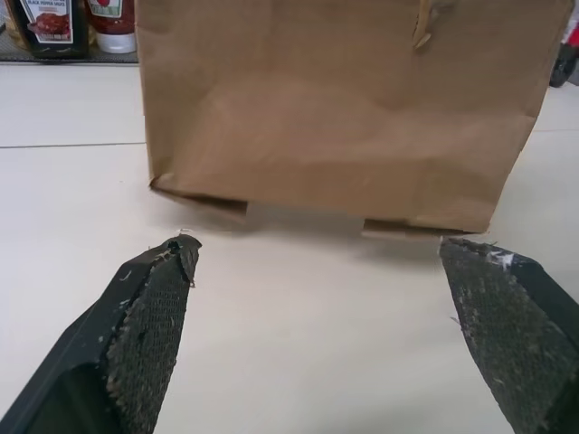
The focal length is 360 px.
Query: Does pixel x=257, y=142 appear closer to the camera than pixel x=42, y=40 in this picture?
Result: yes
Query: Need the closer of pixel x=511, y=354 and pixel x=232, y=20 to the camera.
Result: pixel x=511, y=354
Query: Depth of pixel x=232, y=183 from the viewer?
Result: roughly 0.207 metres
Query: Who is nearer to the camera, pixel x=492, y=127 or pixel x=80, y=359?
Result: pixel x=80, y=359
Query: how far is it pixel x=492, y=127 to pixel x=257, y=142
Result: roughly 0.125 metres
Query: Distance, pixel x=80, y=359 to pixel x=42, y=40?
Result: roughly 0.526 metres
